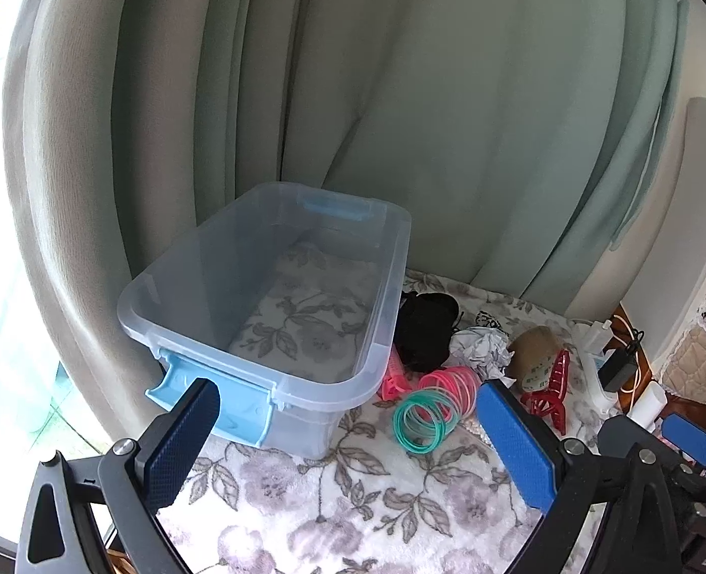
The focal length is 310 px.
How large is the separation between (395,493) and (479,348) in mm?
188

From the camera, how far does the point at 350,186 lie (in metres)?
0.47

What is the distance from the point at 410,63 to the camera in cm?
31.6

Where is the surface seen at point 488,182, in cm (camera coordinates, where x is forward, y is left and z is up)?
(41.3, -20.3, 15.6)

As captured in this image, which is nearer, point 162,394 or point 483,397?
point 483,397

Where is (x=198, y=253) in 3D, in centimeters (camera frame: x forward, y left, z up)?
(28.6, 15.7, 3.5)

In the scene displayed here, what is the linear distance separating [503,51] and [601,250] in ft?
1.25

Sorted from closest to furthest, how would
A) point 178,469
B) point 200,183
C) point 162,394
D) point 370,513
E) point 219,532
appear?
point 178,469
point 162,394
point 219,532
point 370,513
point 200,183

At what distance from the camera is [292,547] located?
0.656ft

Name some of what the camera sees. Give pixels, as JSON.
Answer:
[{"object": "clear plastic bin", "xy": [387, 269]}]

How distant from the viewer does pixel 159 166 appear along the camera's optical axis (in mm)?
205

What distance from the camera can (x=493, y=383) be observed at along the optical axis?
0.10 metres

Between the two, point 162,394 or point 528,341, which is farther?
point 528,341

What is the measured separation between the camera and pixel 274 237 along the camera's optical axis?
44.3 cm

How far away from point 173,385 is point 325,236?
11.83 inches

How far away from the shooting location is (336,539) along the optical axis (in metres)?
0.21

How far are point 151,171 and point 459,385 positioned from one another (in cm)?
35.9

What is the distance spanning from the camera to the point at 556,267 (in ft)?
1.51
